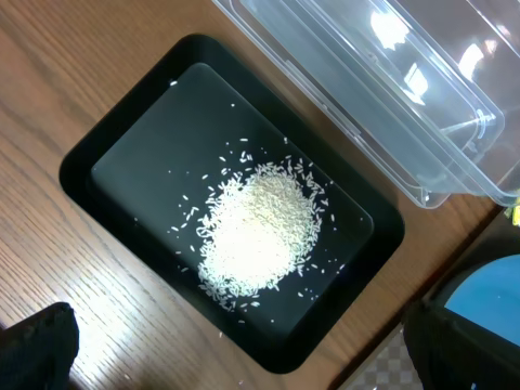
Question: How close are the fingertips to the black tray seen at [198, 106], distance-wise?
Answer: about 28.3 centimeters

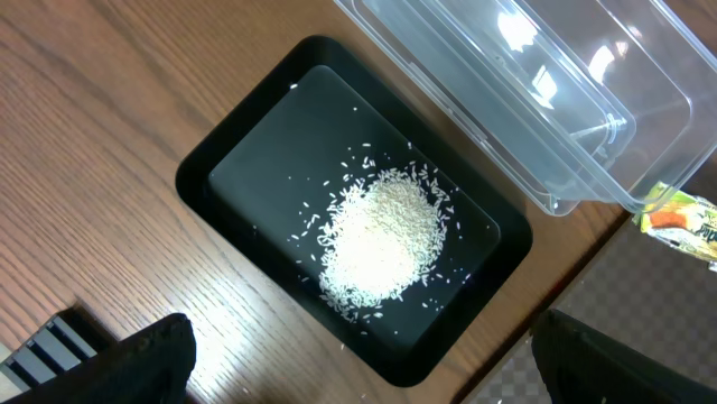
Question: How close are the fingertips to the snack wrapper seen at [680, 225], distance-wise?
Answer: about 41.5 centimeters

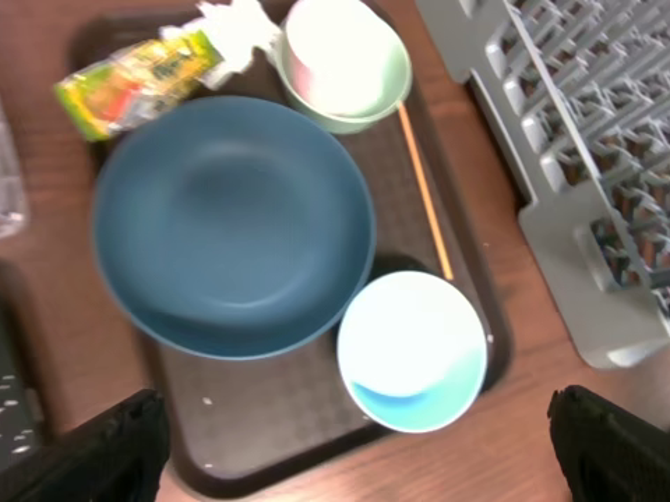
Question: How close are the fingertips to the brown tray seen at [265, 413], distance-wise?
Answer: about 28.3 centimeters

